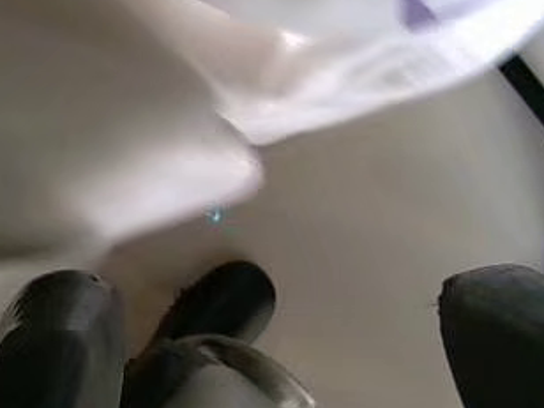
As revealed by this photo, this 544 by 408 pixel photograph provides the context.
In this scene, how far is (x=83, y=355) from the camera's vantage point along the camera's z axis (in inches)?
2.70

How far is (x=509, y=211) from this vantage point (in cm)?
61.2

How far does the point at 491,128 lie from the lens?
60.0 cm

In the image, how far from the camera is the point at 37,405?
6.1cm

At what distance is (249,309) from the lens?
600 millimetres

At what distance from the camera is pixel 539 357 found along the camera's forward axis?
78mm

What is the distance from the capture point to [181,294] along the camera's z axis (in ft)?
2.01

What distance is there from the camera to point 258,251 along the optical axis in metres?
0.61
